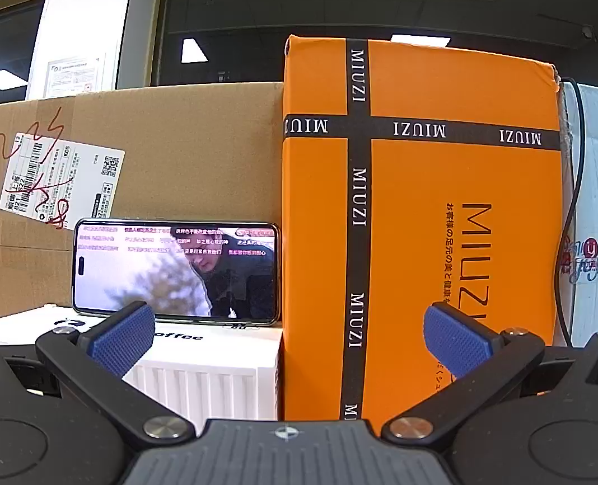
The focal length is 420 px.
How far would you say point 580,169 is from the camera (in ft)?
0.858

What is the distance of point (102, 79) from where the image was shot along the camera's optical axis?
154.8cm

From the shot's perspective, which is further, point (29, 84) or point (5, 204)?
point (29, 84)

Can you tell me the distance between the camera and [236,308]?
0.299 m

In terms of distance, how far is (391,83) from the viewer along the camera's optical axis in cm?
25.5

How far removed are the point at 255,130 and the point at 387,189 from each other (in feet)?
0.409

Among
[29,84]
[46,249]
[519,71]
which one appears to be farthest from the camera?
[29,84]

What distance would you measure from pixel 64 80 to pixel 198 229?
1.723m

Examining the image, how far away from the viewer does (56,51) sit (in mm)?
1541

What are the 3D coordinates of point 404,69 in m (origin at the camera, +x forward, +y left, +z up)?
(0.255, -0.071, 0.113)

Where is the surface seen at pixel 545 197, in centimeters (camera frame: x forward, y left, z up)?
(26.6, -17.9, 2.9)

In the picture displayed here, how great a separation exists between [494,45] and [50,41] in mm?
3301

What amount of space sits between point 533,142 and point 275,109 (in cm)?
20.2

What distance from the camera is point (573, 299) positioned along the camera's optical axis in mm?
273

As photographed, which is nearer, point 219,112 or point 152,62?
point 219,112

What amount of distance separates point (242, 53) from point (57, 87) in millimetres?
1769

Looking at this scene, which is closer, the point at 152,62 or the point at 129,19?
the point at 129,19

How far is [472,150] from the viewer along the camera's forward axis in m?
0.261

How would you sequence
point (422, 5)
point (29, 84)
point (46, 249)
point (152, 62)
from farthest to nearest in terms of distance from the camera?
point (422, 5), point (152, 62), point (29, 84), point (46, 249)

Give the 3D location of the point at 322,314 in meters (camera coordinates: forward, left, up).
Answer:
(0.265, -0.015, -0.046)

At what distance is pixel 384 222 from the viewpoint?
0.859ft

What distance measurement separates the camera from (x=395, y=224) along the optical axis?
0.860 ft

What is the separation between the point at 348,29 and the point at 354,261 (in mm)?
3307
